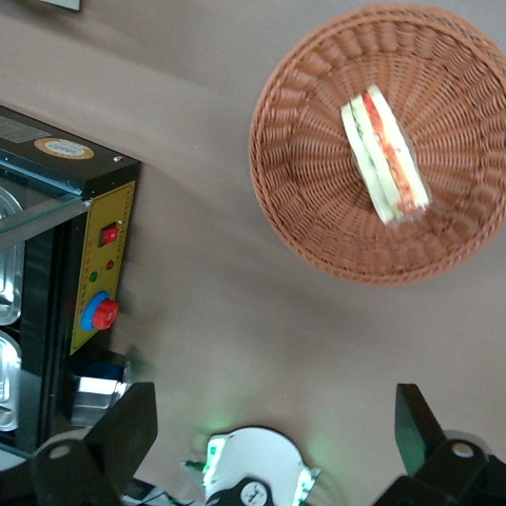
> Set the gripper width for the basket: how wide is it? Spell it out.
Twenty-nine centimetres
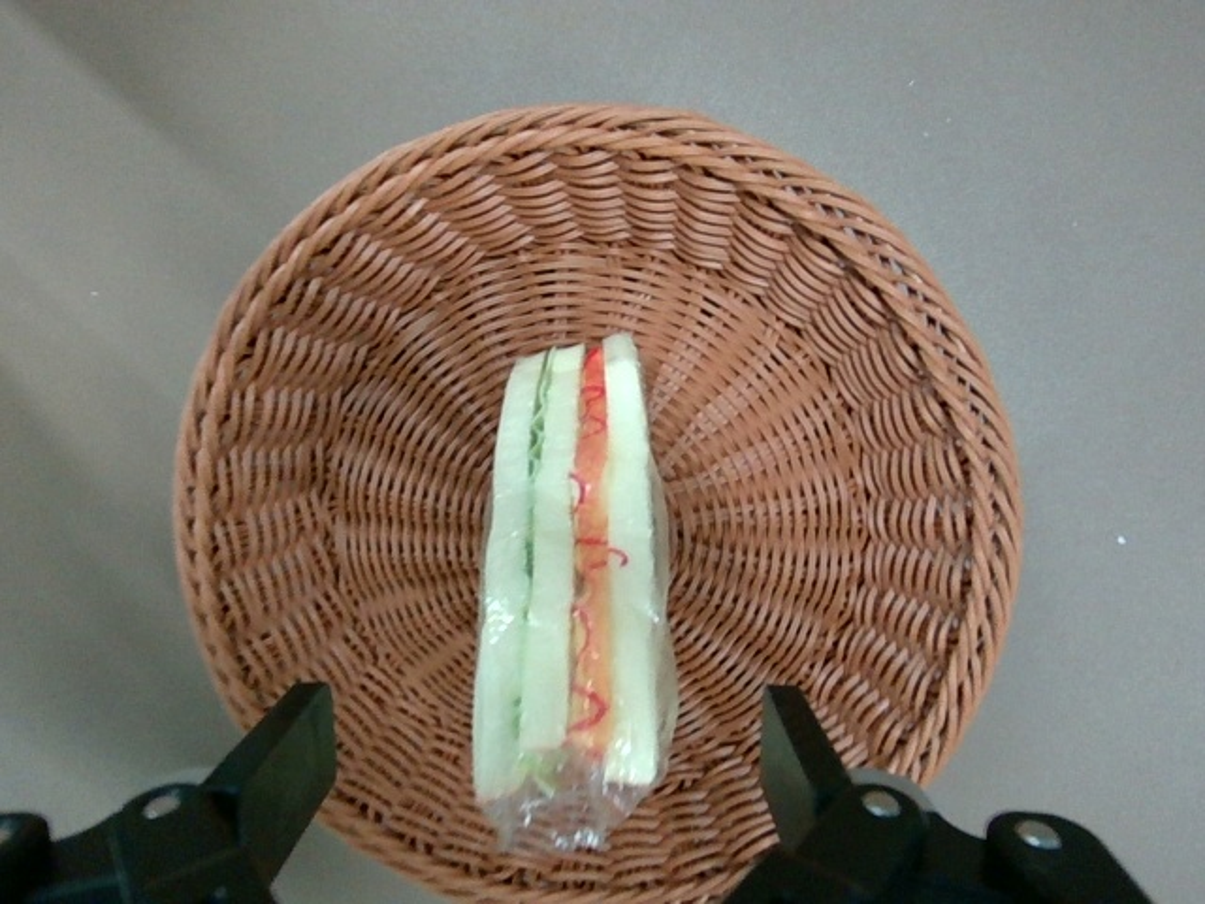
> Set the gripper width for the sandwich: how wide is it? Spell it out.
Five centimetres
